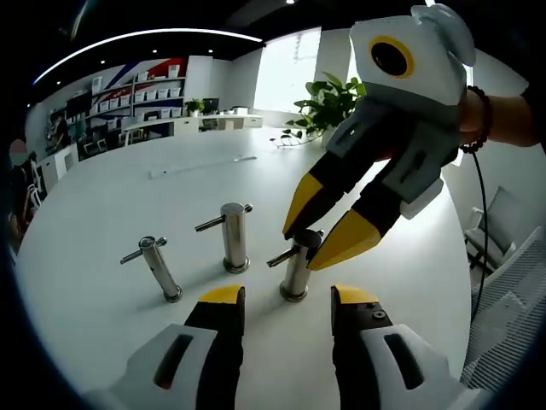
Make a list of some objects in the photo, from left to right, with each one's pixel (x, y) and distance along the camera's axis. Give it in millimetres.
white storage bin: [151, 95]; 2955 mm
white storage bin: [177, 112]; 3698 mm
green potted plant: [194, 107]; 2509 mm
black computer monitor: [211, 104]; 2988 mm
green potted plant: [331, 102]; 627 mm

